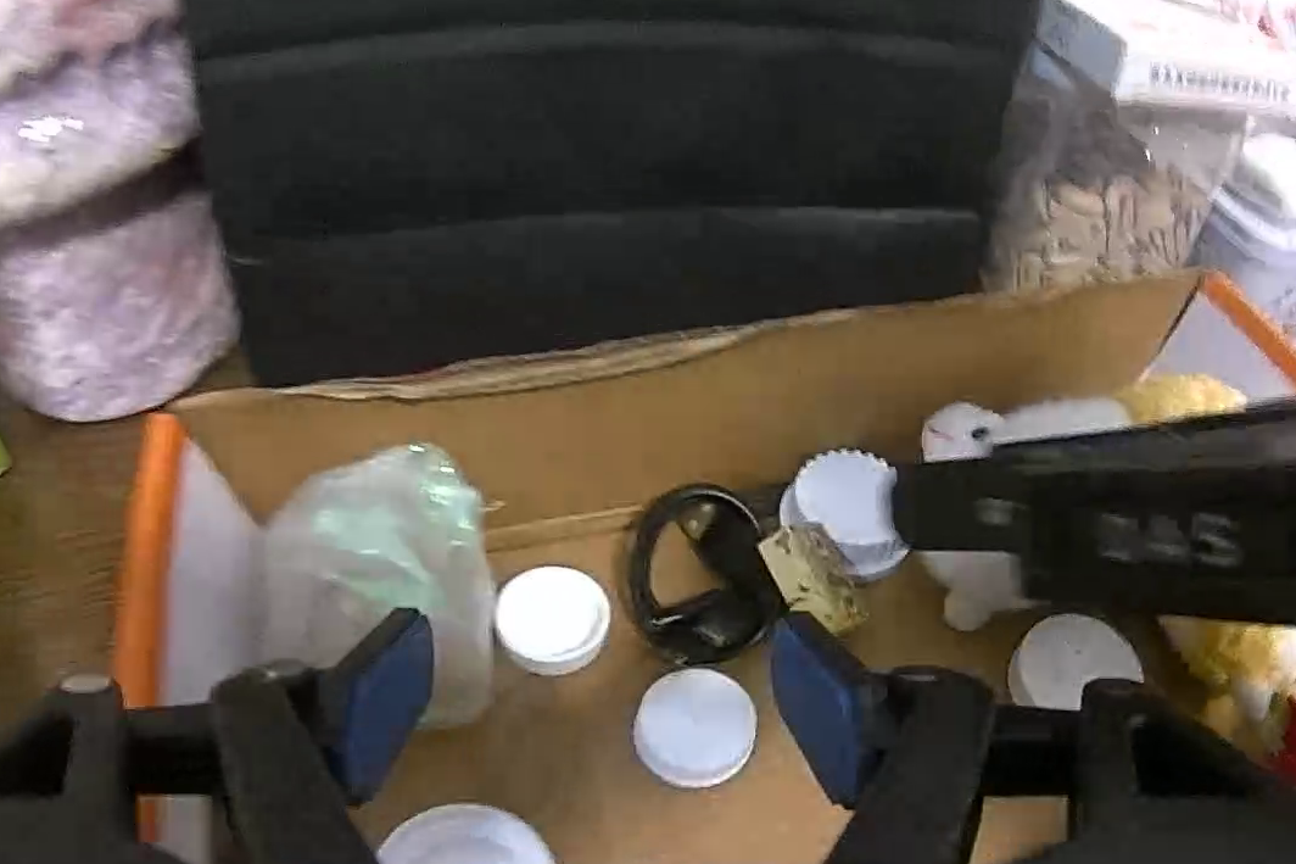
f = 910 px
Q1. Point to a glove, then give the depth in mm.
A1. I can't see the glove here.

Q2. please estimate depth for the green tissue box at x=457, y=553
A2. I don't see the green tissue box anywhere in the frame.

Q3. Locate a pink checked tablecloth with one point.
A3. I can't spot any pink checked tablecloth.

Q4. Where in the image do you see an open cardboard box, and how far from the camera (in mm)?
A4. x=604, y=414, 230 mm

